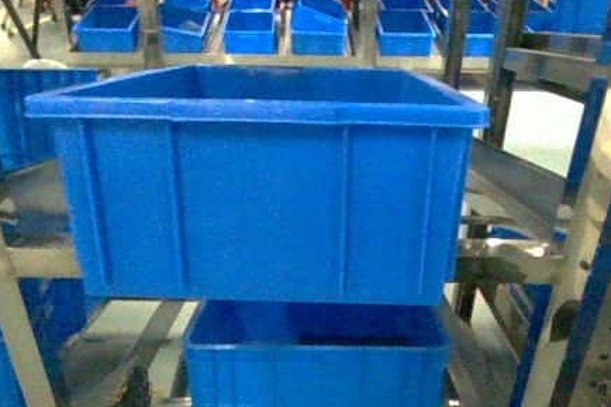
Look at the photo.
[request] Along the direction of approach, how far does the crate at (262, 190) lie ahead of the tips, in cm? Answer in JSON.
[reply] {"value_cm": 33.6}
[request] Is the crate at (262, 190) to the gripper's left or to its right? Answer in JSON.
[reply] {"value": "left"}
